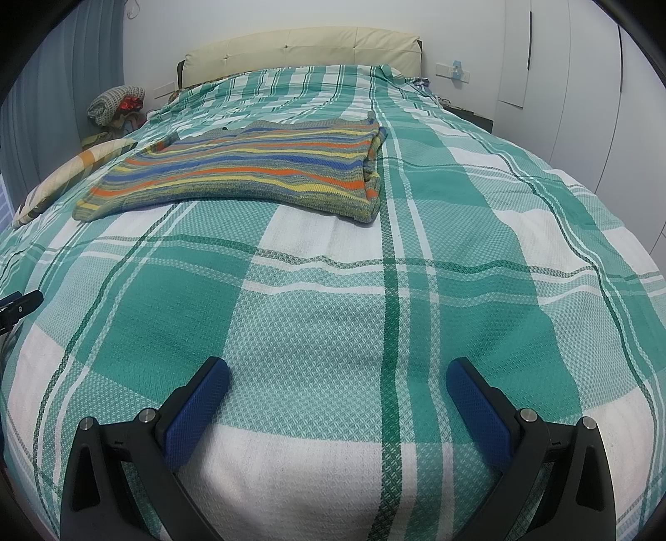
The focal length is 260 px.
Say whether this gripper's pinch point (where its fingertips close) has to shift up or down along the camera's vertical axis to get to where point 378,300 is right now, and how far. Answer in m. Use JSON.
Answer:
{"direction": "up", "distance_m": 0.030}

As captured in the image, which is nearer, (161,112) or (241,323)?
(241,323)

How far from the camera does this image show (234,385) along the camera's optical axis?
9.1 centimetres

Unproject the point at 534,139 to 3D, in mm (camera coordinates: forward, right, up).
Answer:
(970, 1148, 849)

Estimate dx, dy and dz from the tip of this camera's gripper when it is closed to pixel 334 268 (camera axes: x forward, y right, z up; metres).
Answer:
(0.002, -0.002, 0.045)

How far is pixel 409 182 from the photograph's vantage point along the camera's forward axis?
0.213 metres

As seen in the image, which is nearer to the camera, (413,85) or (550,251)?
(550,251)

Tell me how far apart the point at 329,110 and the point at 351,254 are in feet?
2.059

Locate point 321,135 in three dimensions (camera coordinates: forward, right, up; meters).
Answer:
(0.284, -0.020, 0.190)

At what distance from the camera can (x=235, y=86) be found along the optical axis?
3.426 ft

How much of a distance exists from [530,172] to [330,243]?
0.998 ft

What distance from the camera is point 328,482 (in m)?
0.064

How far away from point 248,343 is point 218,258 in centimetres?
5.6

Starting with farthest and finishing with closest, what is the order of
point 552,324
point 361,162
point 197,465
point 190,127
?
1. point 190,127
2. point 361,162
3. point 552,324
4. point 197,465

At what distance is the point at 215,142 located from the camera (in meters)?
0.320

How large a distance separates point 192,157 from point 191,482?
34.5 centimetres

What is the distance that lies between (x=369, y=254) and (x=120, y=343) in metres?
0.142

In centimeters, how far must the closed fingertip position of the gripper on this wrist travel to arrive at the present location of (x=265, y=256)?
6.6

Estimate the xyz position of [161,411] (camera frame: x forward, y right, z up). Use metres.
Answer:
(0.060, -0.056, -0.040)

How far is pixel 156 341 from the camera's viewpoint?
0.097m

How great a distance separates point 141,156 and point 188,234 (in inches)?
12.38

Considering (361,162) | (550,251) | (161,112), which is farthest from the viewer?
(161,112)

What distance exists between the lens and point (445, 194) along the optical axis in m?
0.197

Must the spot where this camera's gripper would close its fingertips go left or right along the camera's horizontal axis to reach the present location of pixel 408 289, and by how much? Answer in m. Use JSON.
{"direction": "right", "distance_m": 0.032}

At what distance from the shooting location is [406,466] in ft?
0.217

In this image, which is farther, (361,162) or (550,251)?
(361,162)

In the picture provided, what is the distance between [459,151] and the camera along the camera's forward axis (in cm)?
28.4
